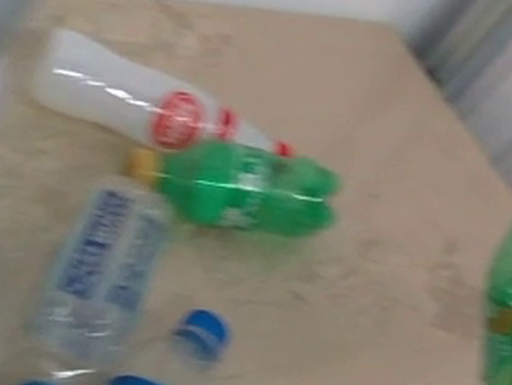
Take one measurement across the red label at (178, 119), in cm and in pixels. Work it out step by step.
Real size ≈ 3.5 cm
Edge pixels: (154, 115), (202, 123)
Apparent size = √((202 - 154)² + (123 - 115)²) = 49 px
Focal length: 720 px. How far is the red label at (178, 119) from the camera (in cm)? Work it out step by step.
Depth = focal length · real size / apparent size = 720 · 3.5 / 49 = 51.4 cm
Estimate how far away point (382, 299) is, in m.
0.58
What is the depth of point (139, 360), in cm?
37.7
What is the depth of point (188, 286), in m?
0.48
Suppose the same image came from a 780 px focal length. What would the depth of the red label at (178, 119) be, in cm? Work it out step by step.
Depth = focal length · real size / apparent size = 780 · 3.5 / 49 = 55.7 cm
